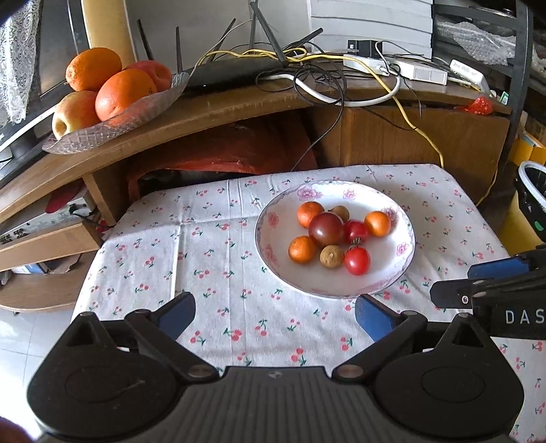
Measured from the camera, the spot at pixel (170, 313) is 107 millimetres away.
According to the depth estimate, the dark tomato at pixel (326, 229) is 269 millimetres from the camera.
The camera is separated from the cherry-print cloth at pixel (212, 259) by 303 millimetres.
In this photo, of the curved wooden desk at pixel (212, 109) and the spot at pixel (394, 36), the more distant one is the spot at pixel (394, 36).
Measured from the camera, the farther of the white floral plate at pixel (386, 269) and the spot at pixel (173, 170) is the spot at pixel (173, 170).
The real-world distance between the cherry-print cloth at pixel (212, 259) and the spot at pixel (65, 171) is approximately 245 millimetres.
